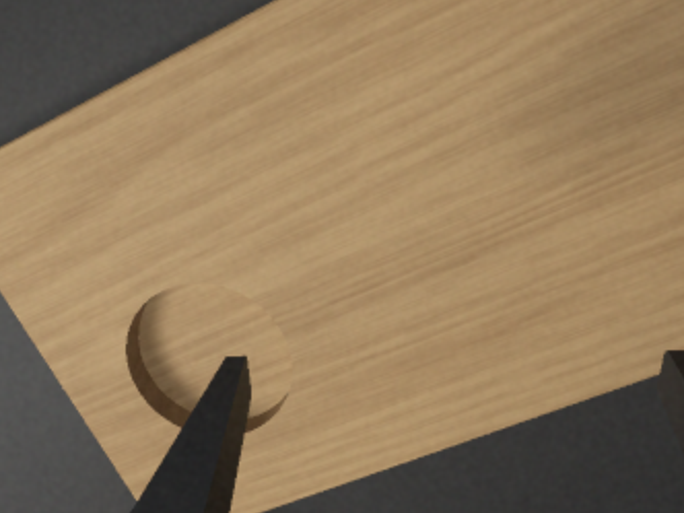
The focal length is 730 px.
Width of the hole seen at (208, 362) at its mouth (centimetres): 3.8
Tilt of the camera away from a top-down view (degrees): 24
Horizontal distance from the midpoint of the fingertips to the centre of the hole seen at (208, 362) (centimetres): 6.0
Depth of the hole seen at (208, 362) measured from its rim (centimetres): 0.6
